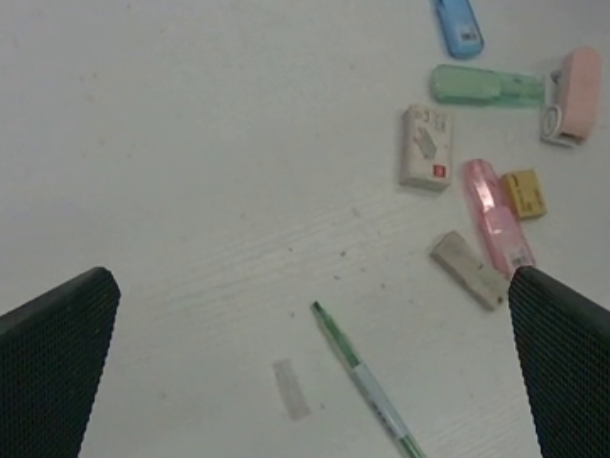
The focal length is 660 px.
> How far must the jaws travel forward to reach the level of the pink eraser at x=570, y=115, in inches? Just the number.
10.3
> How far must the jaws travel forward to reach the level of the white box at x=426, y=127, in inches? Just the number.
9.7
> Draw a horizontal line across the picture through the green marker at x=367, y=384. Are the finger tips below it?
no
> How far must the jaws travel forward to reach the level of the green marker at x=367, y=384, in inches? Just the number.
3.8
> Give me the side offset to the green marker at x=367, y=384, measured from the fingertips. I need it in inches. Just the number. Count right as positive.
0.9
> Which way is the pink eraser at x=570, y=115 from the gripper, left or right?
right
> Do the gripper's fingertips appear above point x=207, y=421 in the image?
yes
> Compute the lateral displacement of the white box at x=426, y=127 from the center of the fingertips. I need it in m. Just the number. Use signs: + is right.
0.066
